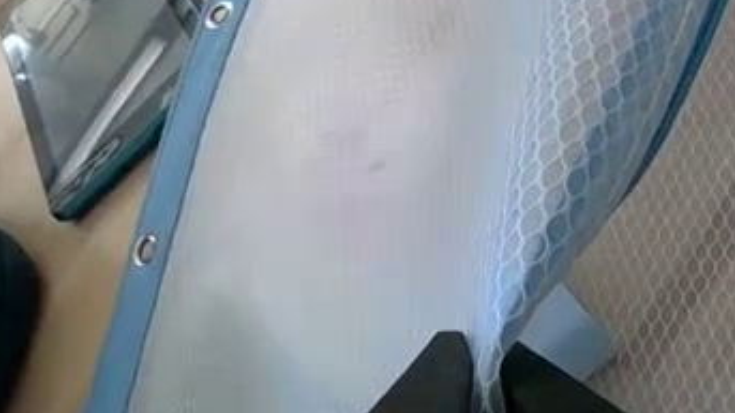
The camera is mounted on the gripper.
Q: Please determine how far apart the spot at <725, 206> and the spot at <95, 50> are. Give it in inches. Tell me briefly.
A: 12.5 inches
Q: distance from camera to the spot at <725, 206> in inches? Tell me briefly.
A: I'd say 6.9 inches.
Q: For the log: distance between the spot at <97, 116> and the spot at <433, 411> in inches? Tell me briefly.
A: They're about 12.3 inches apart.
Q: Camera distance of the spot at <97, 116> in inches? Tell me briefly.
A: Depth: 13.6 inches.
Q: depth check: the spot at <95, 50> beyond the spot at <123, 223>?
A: yes
